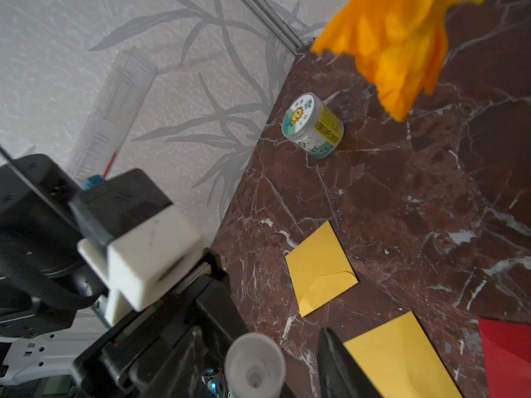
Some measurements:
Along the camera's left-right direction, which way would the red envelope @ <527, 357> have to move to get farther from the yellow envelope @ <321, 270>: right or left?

Right

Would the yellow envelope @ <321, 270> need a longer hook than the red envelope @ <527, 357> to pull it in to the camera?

Yes

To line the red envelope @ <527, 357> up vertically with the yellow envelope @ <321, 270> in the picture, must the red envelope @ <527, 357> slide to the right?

No

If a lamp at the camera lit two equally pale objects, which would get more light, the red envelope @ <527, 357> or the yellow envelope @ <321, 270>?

The red envelope

